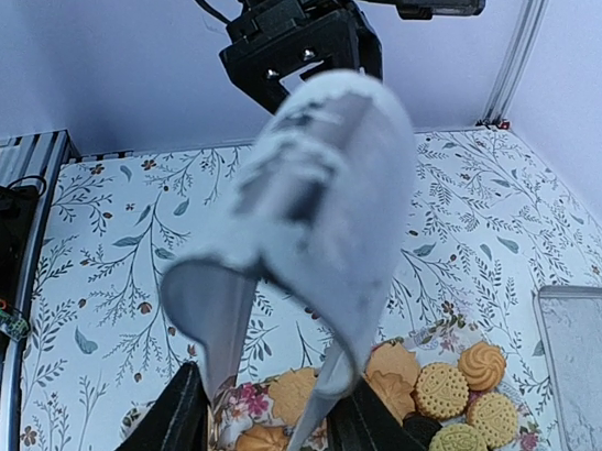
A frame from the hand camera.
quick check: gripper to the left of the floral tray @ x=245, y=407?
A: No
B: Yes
A
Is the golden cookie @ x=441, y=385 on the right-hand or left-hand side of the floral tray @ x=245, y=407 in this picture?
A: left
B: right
B
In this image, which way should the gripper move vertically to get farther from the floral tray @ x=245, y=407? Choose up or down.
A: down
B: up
B
